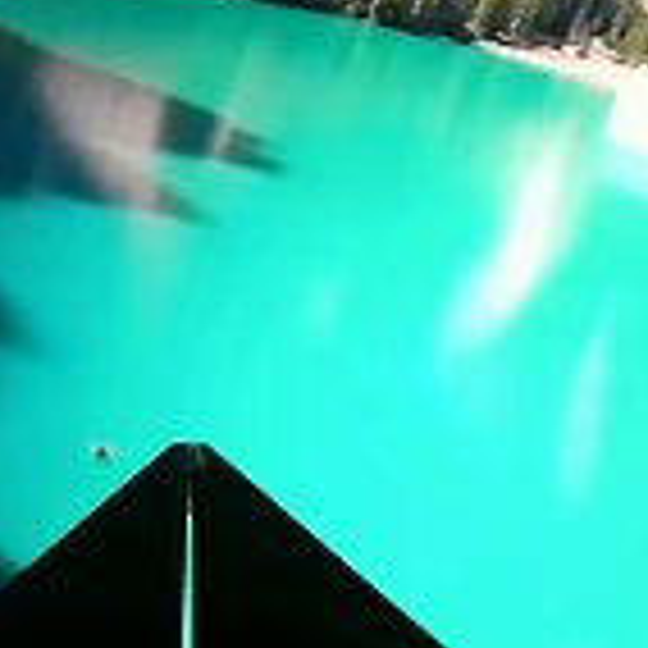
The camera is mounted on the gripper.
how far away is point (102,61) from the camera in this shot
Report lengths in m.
The camera is 0.410 meters from point (102,61).
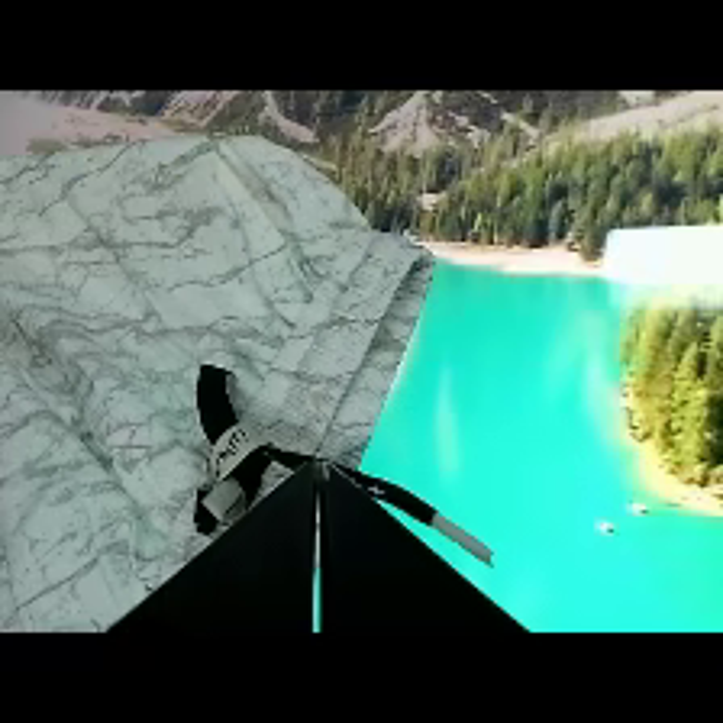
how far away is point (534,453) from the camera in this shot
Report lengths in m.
The camera is 0.383 meters from point (534,453).
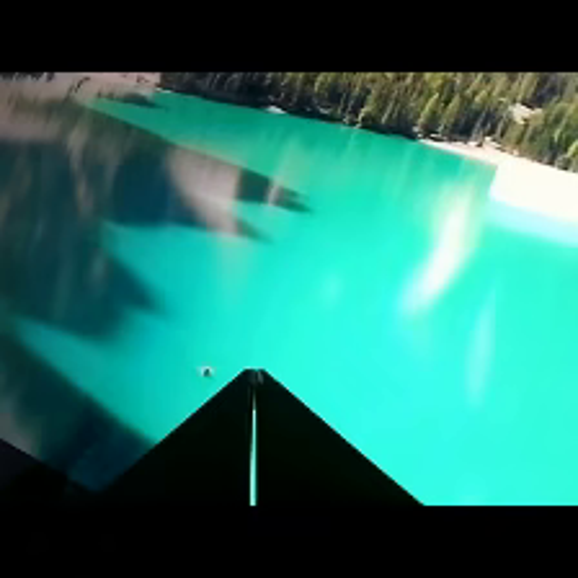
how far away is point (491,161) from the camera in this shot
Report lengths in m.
The camera is 0.349 meters from point (491,161).
